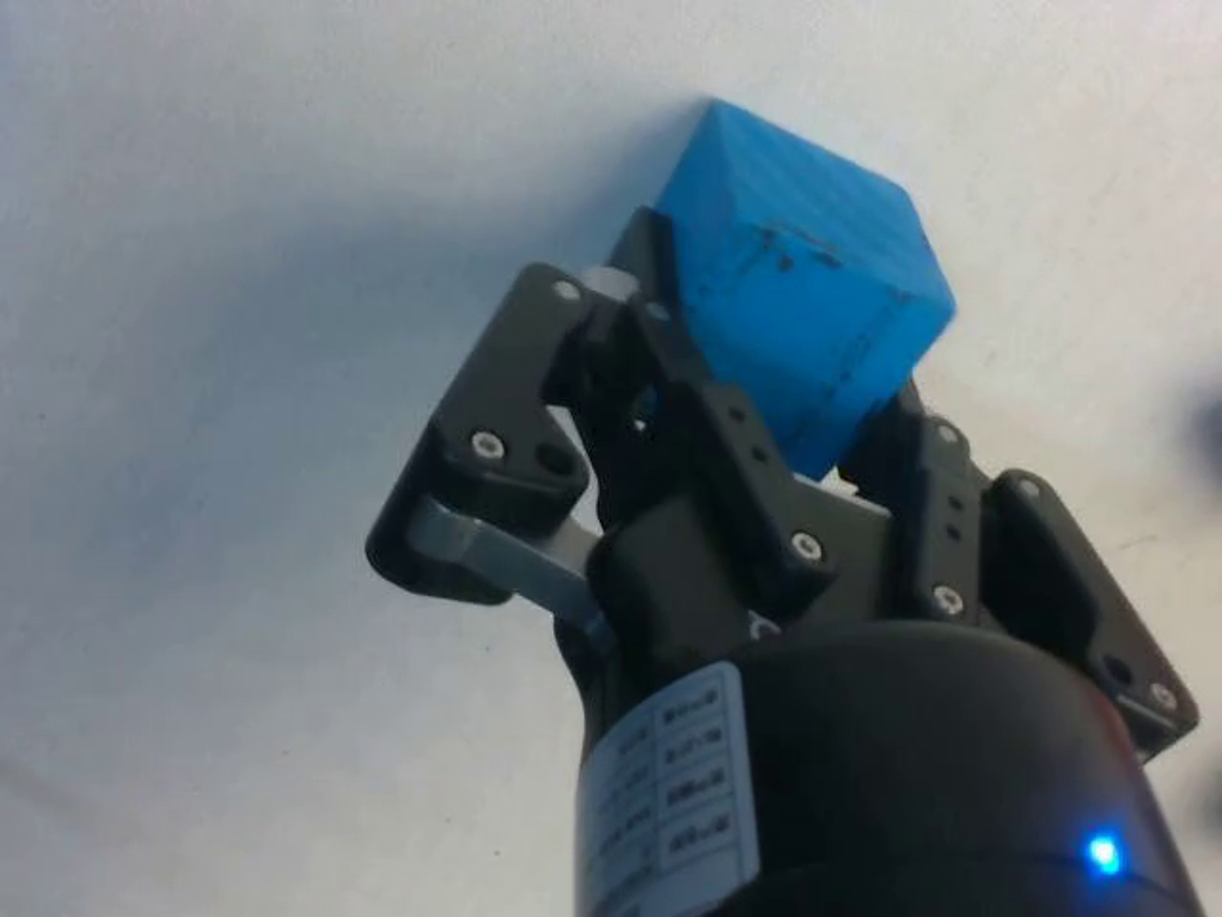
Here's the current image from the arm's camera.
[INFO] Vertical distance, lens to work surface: 239 millimetres
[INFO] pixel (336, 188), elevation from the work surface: 0 millimetres
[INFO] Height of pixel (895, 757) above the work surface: 174 millimetres
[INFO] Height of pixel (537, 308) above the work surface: 75 millimetres
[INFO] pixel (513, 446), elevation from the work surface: 117 millimetres
